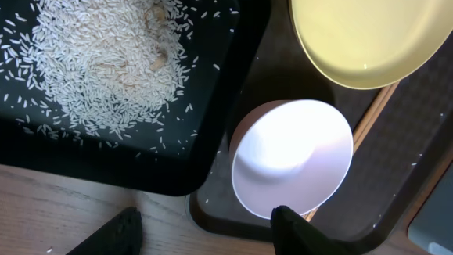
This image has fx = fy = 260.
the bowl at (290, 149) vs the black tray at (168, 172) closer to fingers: The black tray
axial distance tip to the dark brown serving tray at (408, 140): 0.204 m
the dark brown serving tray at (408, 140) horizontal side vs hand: Right
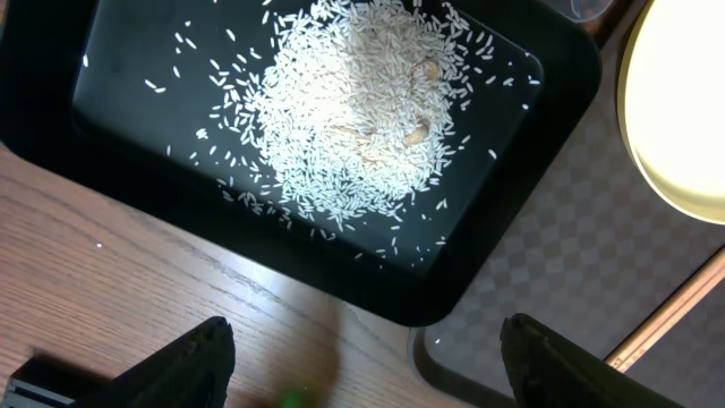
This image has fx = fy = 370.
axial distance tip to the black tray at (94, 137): 0.149 m
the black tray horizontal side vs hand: Left
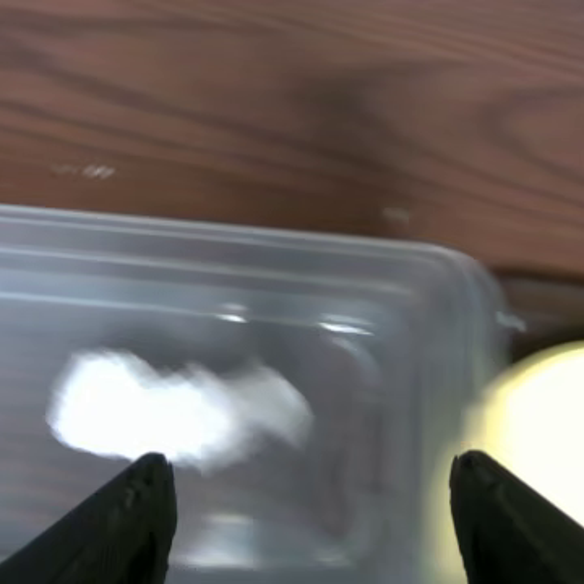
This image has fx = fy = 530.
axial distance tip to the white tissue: 0.120 m
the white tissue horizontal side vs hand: Left
